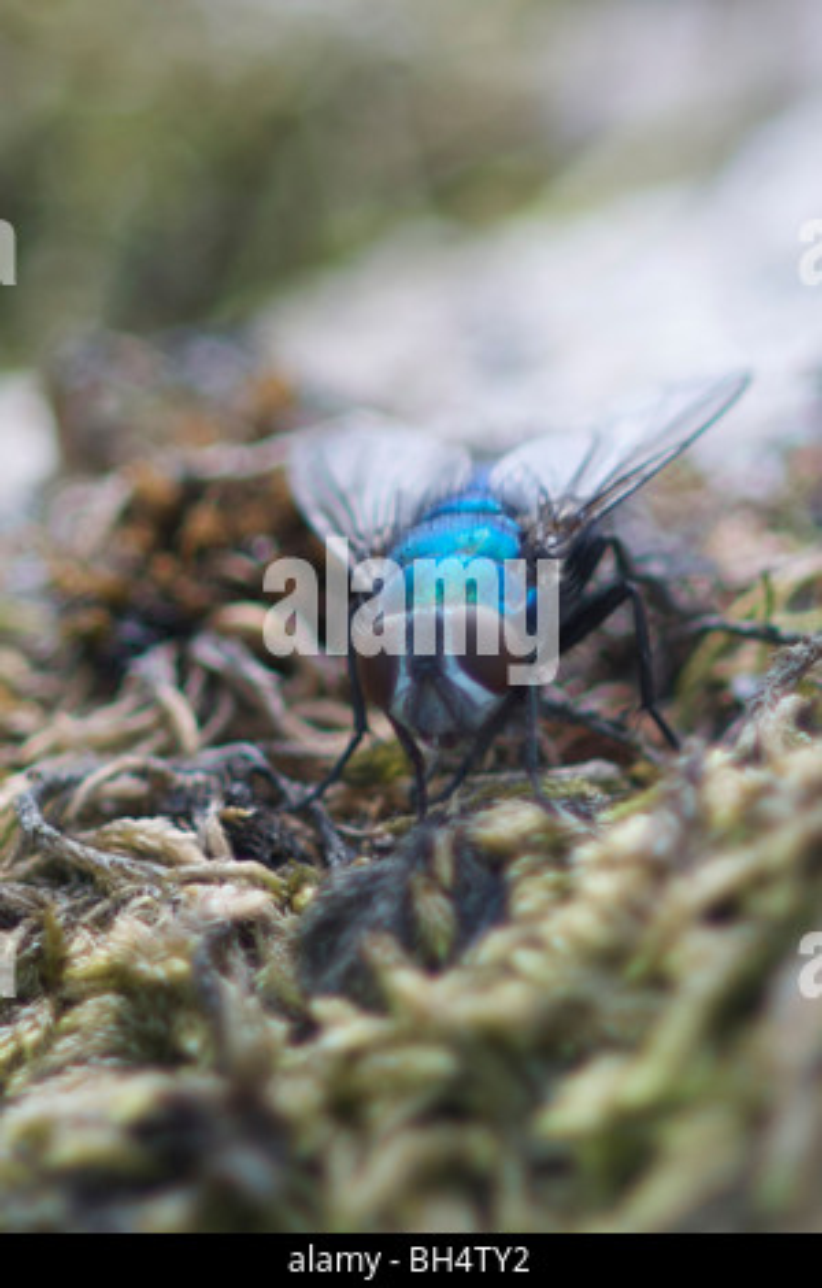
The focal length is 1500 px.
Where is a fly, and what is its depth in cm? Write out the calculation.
Position in the image: (500, 530)
Endpoints: (313, 793), (746, 376)
Apparent span = √((746 - 313)² + (793 - 376)²) = 601 px
True span ≈ 1.4 cm
Distance = focal length · true span / apparent span = 1500 · 1.4 / 601 = 3.5 cm
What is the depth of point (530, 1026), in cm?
2.2
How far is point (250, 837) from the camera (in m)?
0.03
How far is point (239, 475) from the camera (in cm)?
4.1
